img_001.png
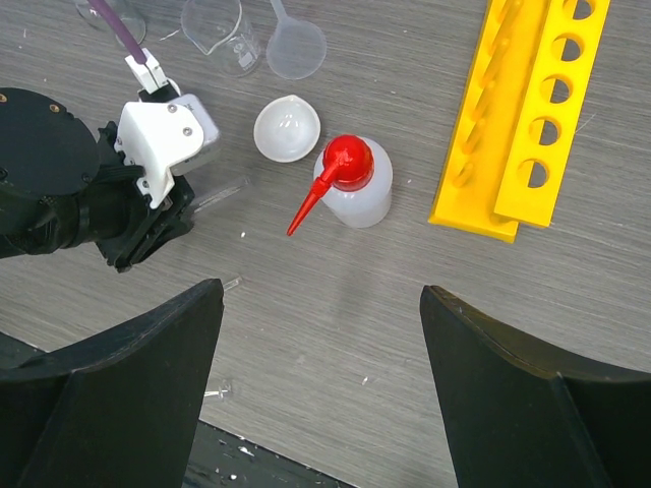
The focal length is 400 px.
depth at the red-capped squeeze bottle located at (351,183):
25.9 centimeters.
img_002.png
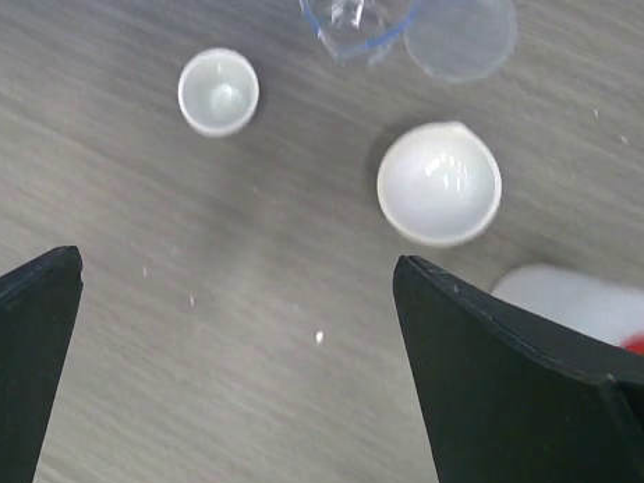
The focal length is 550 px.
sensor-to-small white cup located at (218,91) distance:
31.6 centimeters.
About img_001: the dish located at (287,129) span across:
6.5 centimeters.
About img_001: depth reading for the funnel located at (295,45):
41.1 centimeters.
